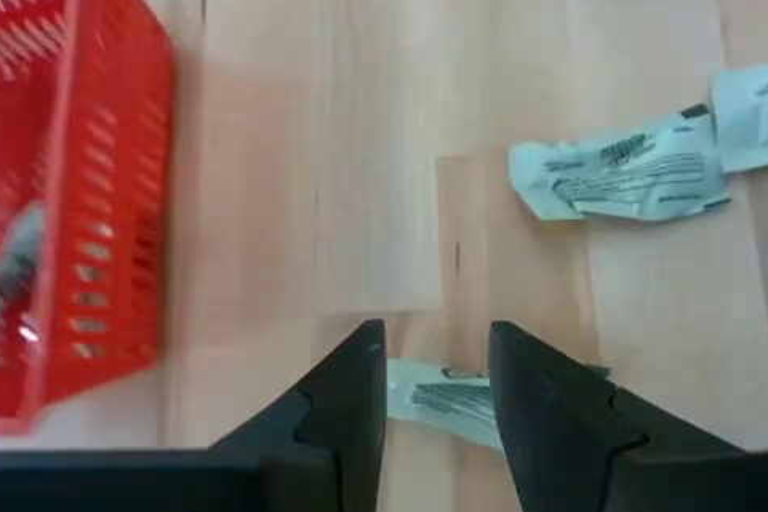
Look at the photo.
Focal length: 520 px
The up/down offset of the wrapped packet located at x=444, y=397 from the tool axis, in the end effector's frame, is 3.6 cm down.
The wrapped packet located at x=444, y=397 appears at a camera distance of 15.2 cm.
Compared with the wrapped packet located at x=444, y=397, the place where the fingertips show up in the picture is higher.
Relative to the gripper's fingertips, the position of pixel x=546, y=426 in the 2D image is lower.
